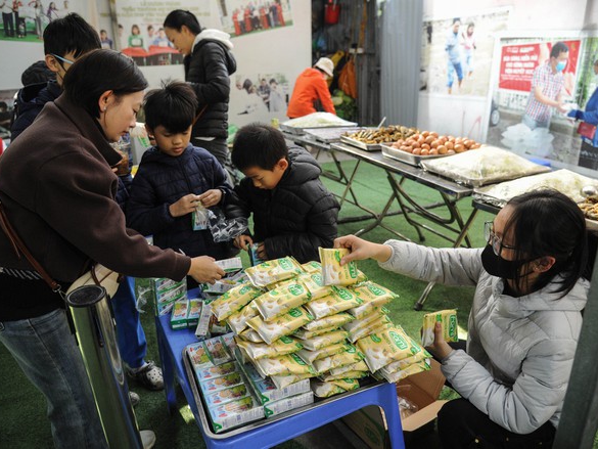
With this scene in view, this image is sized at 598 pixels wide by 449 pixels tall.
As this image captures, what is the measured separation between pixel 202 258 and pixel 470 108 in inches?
251

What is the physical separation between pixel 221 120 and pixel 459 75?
5.10m

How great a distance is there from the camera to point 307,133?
482 cm

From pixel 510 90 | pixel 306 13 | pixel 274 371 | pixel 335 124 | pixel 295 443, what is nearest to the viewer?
pixel 274 371

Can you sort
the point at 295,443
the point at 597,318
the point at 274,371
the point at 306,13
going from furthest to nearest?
the point at 306,13 → the point at 295,443 → the point at 274,371 → the point at 597,318

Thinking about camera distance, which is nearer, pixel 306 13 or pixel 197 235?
pixel 197 235

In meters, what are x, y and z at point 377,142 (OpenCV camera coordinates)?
(0.71, -0.74, 4.10)

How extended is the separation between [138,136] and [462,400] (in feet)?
7.17

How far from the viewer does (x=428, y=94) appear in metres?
7.84

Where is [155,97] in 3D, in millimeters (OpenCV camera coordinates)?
(-639, -566, 2011)

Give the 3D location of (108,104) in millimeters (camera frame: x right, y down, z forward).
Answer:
(-592, -372, 1399)

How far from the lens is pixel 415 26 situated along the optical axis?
25.7 feet

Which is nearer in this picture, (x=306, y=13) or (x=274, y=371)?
(x=274, y=371)

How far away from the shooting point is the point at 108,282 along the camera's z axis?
1.47 meters

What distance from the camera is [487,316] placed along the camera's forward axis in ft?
5.36

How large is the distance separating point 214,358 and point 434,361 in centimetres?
100

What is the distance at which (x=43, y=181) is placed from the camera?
124 centimetres

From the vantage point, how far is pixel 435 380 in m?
2.00

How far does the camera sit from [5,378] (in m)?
2.66

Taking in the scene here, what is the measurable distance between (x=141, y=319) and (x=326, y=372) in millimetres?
2228

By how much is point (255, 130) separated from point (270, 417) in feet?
4.06

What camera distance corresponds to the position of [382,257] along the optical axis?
1.74 metres

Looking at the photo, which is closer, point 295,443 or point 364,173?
point 295,443
